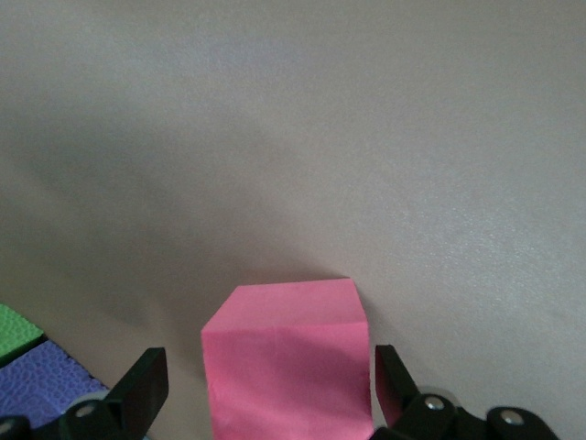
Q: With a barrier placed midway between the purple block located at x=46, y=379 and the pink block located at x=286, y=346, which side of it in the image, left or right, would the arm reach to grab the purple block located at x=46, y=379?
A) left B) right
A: A
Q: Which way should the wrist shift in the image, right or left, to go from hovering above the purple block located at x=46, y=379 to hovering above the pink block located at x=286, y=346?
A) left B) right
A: B
